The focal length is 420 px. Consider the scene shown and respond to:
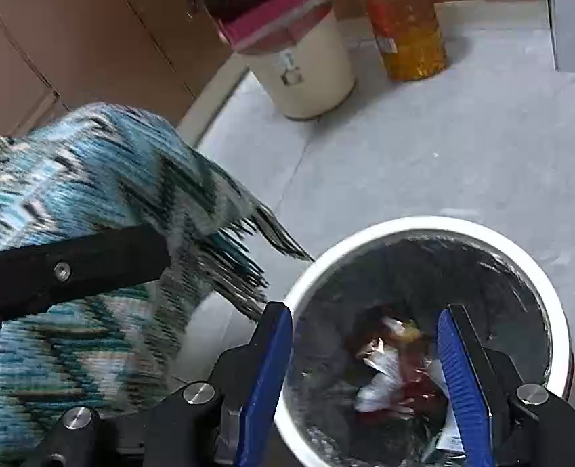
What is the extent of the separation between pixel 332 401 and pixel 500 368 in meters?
0.311

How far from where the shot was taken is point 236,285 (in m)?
0.451

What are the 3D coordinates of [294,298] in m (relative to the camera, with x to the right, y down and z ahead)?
(0.005, 0.058, 0.376)

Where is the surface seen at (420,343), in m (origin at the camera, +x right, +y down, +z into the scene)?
(0.136, 0.117, 0.413)

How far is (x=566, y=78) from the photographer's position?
68.9 centimetres

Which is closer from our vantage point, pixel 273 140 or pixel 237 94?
pixel 273 140

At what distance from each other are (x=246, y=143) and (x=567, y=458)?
1.017m

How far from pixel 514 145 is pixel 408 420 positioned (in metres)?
0.544

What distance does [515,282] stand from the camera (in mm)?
311

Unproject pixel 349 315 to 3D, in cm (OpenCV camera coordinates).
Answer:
(6.1, 8.4, 41.5)

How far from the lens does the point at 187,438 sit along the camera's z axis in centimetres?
7.3

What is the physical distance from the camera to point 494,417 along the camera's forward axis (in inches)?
2.83

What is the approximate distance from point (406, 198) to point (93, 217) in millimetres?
567

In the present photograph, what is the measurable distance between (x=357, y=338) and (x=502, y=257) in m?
0.180

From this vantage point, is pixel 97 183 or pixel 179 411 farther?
pixel 97 183

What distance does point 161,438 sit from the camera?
0.073m

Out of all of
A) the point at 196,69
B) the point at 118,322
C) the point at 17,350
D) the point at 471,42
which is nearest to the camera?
the point at 17,350

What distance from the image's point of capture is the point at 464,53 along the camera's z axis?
2.847ft

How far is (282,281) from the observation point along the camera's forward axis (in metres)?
0.716

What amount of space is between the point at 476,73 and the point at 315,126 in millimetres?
390

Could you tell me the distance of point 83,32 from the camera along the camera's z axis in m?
0.786

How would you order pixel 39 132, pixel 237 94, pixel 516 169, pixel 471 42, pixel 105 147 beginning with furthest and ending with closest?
pixel 237 94, pixel 471 42, pixel 516 169, pixel 39 132, pixel 105 147

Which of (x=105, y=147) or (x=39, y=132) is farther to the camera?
(x=39, y=132)
